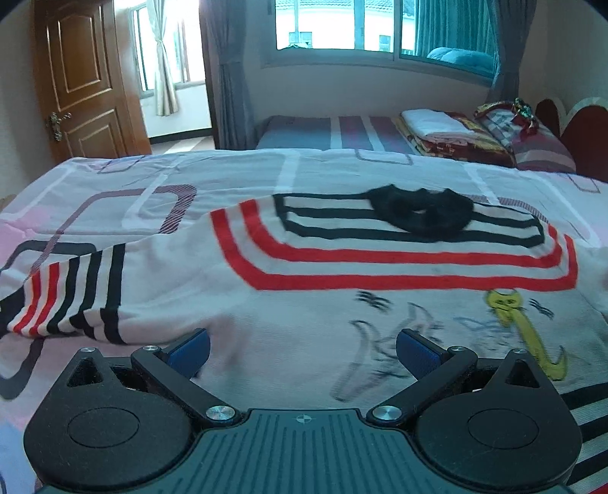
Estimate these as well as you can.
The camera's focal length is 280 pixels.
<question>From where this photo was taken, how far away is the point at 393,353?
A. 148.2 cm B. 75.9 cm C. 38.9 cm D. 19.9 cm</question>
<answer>D. 19.9 cm</answer>
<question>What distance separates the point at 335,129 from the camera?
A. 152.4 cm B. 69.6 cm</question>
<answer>A. 152.4 cm</answer>
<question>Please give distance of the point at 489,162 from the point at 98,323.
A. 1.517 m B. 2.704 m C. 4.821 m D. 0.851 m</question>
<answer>A. 1.517 m</answer>
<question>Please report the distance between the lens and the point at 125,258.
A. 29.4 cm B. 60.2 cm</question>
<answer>A. 29.4 cm</answer>
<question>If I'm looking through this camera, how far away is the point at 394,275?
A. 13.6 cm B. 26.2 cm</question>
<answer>B. 26.2 cm</answer>
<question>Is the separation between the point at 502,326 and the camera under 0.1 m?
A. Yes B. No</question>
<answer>B. No</answer>
